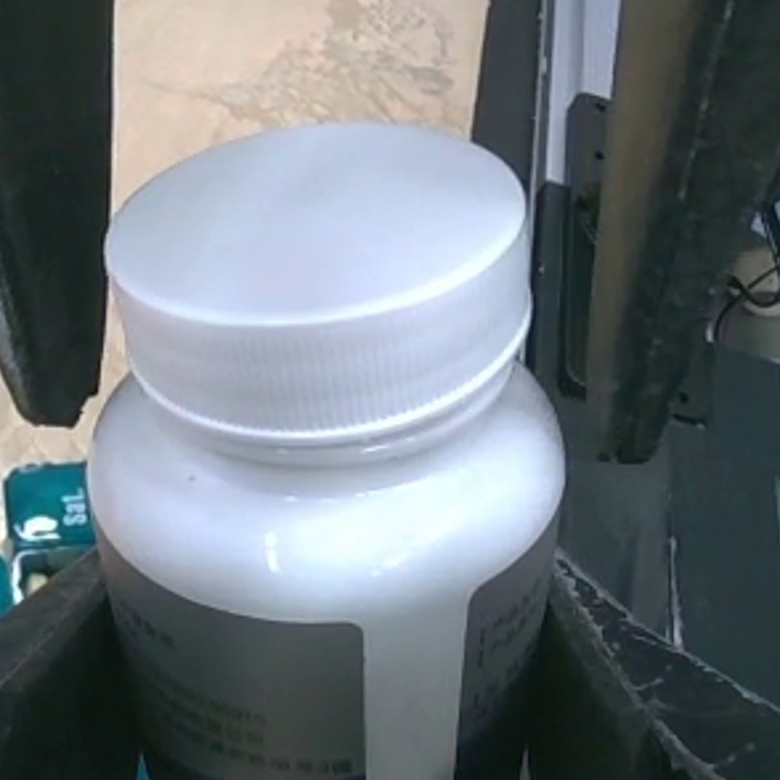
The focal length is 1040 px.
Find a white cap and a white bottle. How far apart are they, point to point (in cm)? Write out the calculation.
White cap: at (319, 282), depth ~ 8.5 cm
White bottle: at (327, 468), depth ~ 9.0 cm
Difference in the image plane ~ 1.6 cm
Depth difference = 9.0 - 8.5 = 0.5 cm
Distance = sqrt(difference in the image plane**2 + depth difference**2) = sqrt(1.6**2 + 0.5**2) = 1.7 cm
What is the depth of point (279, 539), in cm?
9.1
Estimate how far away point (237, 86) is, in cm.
49.4
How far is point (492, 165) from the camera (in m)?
0.099
